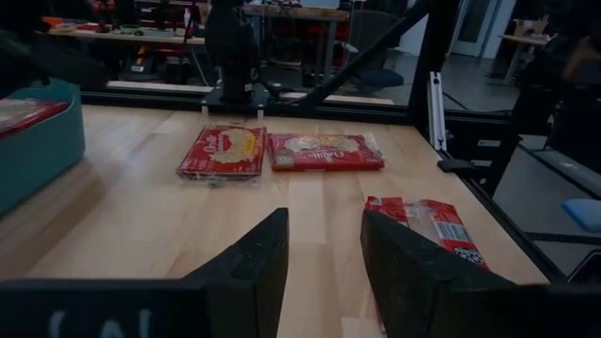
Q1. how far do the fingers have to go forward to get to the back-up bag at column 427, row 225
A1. 0.176 metres

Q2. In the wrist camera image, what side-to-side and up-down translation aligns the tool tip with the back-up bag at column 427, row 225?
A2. 0.117 metres to the right / 0.102 metres down

